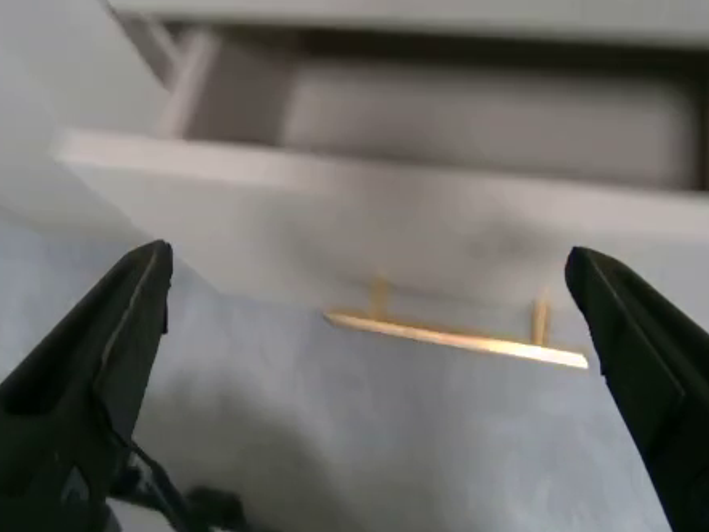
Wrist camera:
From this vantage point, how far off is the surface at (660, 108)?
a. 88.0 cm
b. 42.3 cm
b
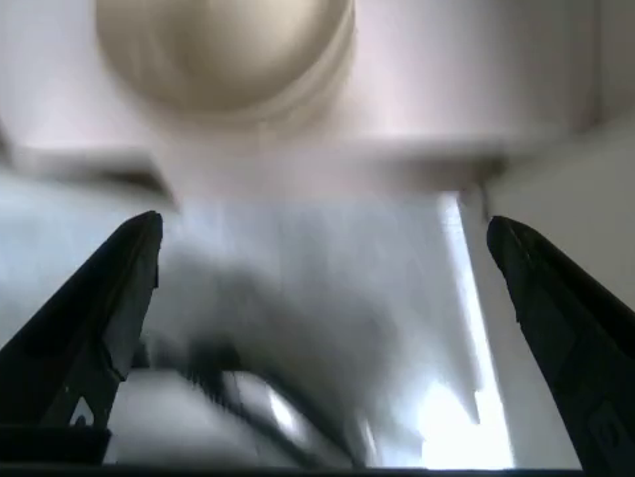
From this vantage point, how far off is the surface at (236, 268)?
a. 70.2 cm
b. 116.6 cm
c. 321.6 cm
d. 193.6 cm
a
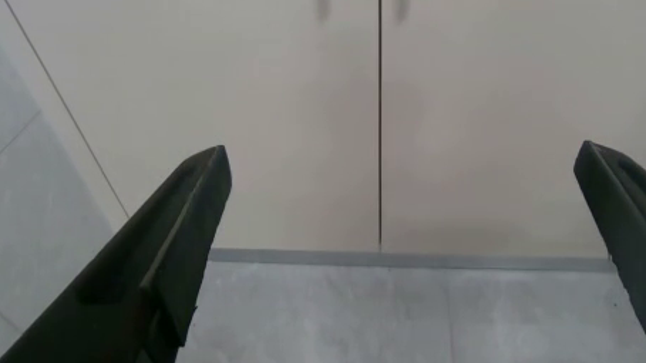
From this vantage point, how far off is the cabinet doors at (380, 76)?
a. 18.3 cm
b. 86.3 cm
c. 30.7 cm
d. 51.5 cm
d
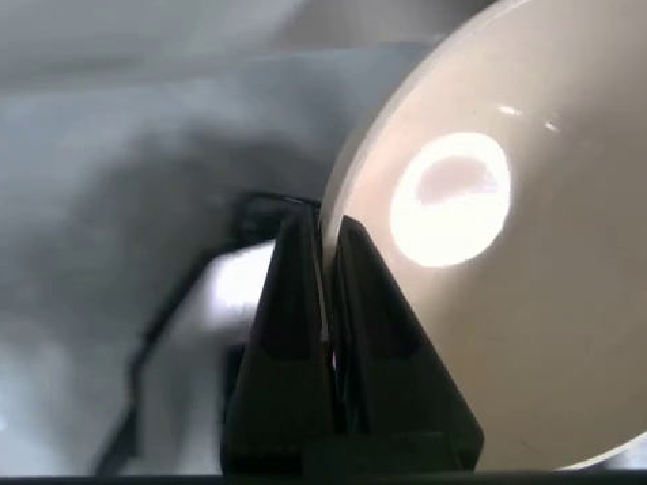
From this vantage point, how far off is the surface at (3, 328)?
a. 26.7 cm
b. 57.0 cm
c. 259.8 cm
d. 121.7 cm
b
